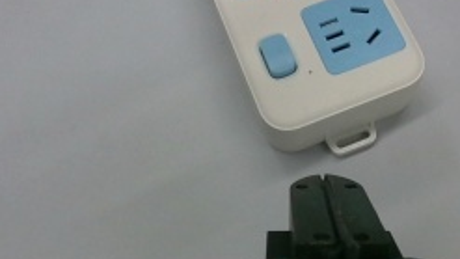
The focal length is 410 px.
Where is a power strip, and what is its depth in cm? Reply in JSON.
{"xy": [334, 60], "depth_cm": 16.4}
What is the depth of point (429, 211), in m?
0.175
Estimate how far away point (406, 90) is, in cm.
16.3
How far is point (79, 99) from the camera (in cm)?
19.9
